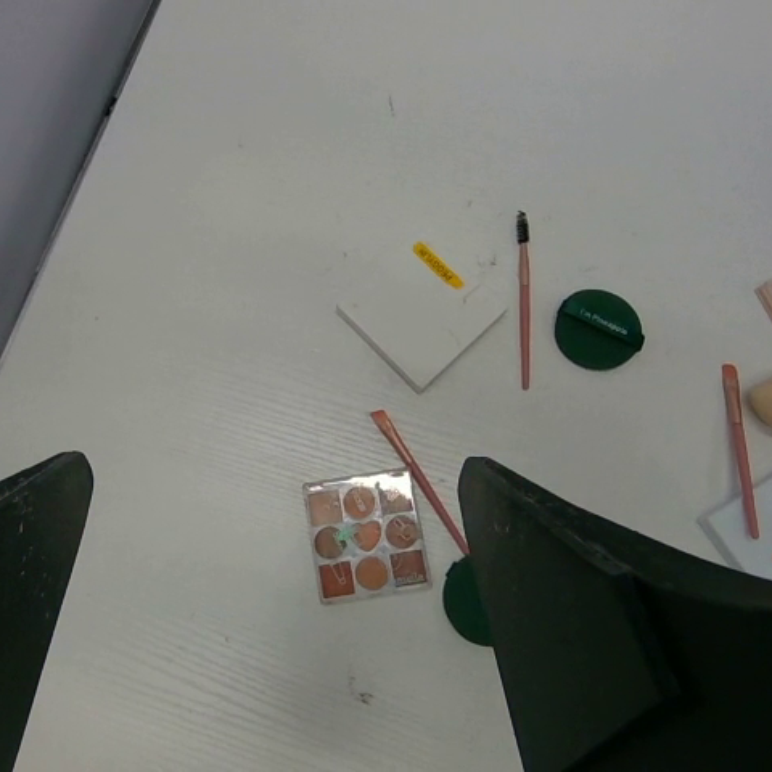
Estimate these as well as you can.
Prompt: In this photo, which way should my eyes move to go from the palette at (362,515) to the green disc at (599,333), left or right?
Response: Right

Prompt: If the two objects switched spots, which would shift left in the camera's view, the green disc or the palette?
Response: The green disc

